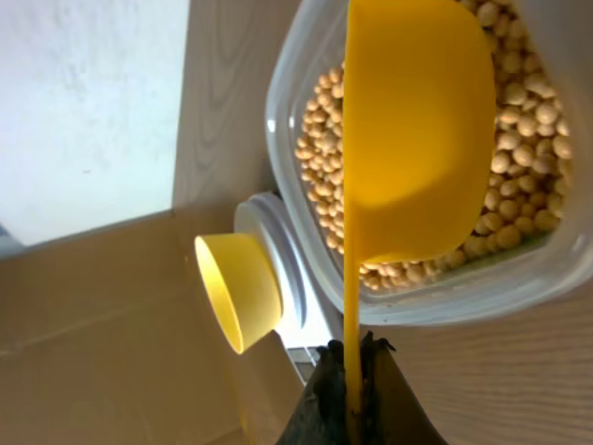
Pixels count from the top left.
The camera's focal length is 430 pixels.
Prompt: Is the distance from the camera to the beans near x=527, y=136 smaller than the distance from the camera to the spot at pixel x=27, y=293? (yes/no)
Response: Yes.

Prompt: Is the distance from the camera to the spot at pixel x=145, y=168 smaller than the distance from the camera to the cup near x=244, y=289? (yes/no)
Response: No.

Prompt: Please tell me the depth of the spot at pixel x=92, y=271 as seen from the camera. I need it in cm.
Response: 113.8

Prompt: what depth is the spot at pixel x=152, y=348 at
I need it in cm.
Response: 112.5

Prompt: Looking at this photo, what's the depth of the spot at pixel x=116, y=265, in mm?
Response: 1156

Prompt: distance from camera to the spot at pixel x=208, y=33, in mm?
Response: 495

